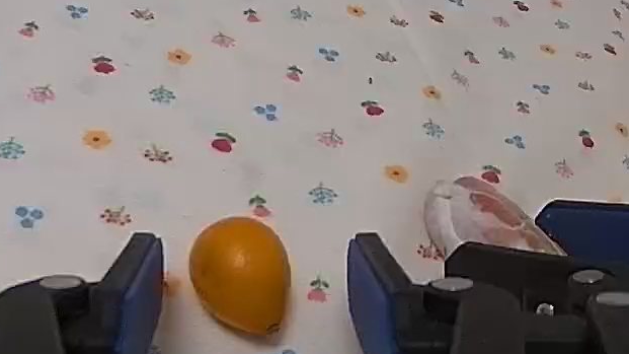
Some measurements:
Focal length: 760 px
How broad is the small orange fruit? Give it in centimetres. Around 2.4 cm across.
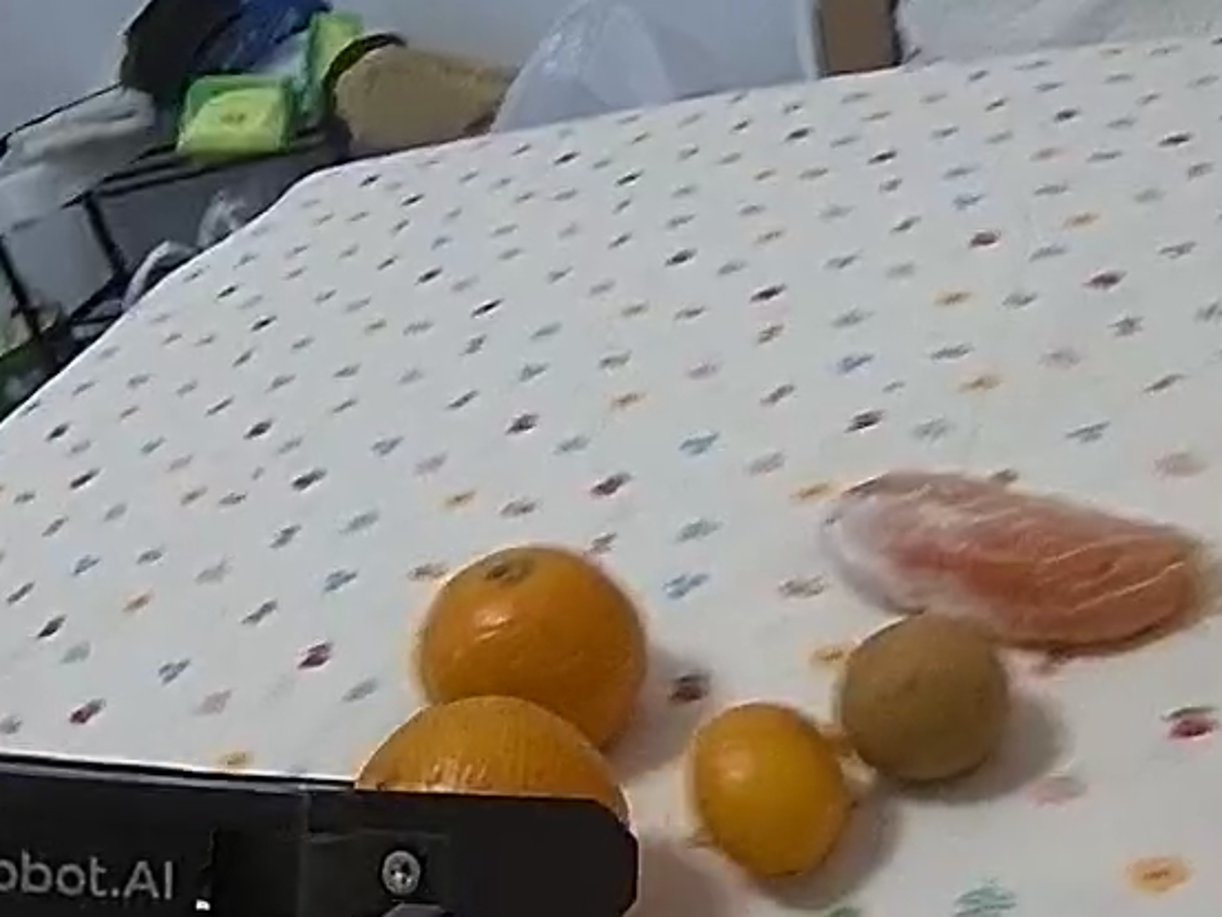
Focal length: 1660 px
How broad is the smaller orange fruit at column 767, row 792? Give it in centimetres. Around 2.2 cm across.
